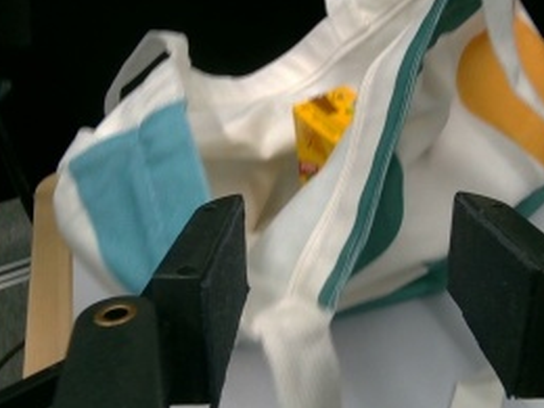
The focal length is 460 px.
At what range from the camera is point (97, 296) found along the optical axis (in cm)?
33.0

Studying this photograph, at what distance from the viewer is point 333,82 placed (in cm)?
35.8

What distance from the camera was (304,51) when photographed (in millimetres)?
367

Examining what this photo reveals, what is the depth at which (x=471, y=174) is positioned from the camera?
275 millimetres

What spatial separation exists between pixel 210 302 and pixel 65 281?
0.326 metres

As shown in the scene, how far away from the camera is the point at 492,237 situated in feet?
0.265

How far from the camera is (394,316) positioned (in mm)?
279

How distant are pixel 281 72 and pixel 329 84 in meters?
0.041

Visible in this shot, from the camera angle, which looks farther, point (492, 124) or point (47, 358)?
point (47, 358)

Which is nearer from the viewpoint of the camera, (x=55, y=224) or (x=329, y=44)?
(x=329, y=44)

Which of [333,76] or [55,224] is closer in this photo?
[333,76]

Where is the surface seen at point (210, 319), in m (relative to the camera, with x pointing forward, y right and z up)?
(0.074, -0.010, -0.018)

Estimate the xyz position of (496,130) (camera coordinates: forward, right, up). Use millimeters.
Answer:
(278, 144, 47)

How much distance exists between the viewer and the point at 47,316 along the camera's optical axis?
0.339 metres

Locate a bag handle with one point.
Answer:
[304,363]

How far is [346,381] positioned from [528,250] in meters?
0.203

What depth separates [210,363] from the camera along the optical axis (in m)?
0.075

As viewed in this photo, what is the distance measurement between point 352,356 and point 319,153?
0.395 ft
